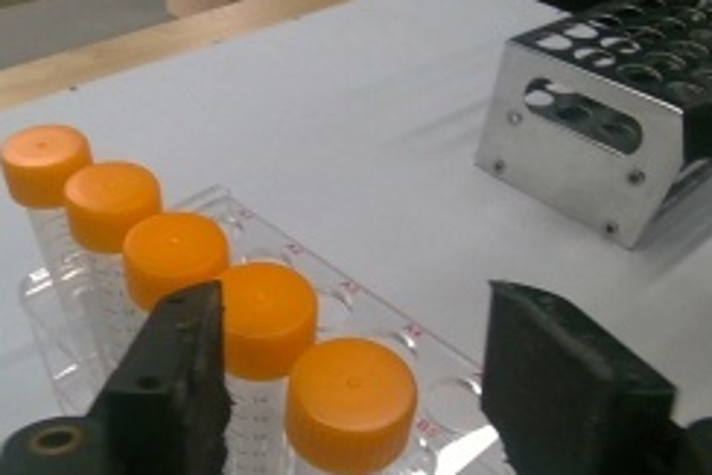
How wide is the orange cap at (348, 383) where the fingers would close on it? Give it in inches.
0.8 in
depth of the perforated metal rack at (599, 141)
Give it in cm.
30.6 cm
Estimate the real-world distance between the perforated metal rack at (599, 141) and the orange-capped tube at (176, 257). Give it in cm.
26.3 cm
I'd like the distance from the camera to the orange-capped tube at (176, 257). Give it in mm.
121 mm
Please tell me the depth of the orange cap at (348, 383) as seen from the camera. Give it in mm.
101 mm
